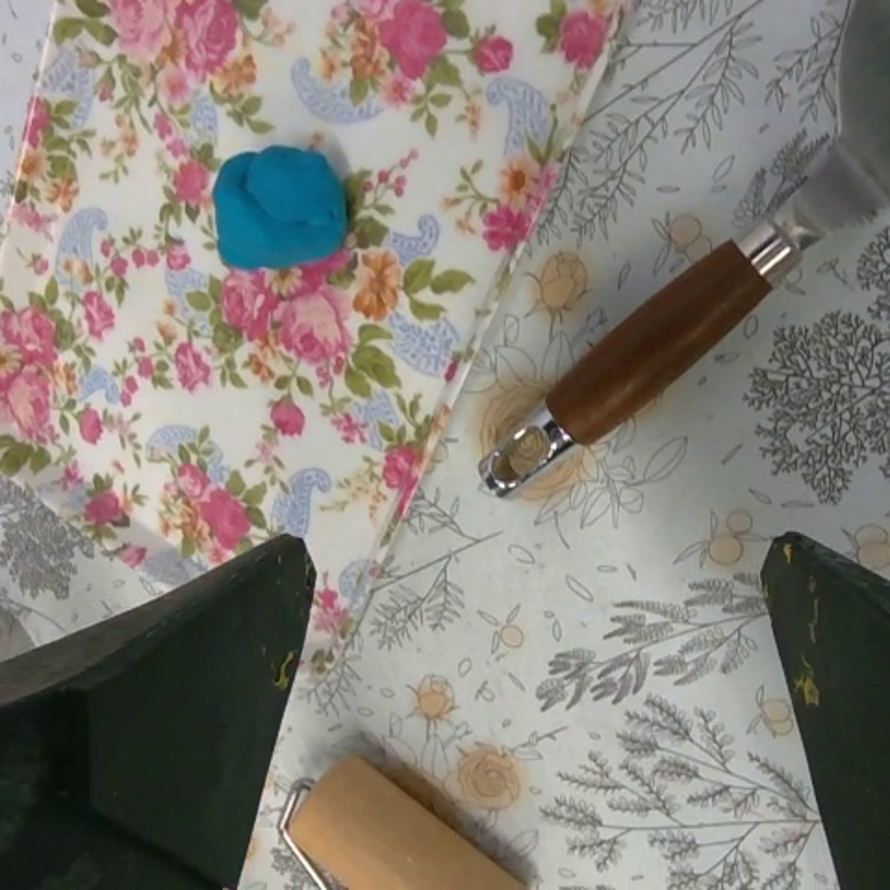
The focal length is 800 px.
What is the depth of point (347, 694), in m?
0.34
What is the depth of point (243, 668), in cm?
11.7
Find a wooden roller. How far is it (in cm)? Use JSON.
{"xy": [362, 829], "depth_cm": 30.7}
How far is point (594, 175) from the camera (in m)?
0.27
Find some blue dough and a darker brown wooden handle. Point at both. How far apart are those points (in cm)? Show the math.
Blue dough: pixel (280, 199), depth ≈ 26.6 cm
Darker brown wooden handle: pixel (668, 334), depth ≈ 24.6 cm
Difference in the image plane ≈ 13.5 cm
Depth difference = 26.6 − 24.6 = 2.0 cm
Straight-line distance = √(difference in the image plane² + depth difference²) = √(13.5² + 2.0²) = 13.6 cm
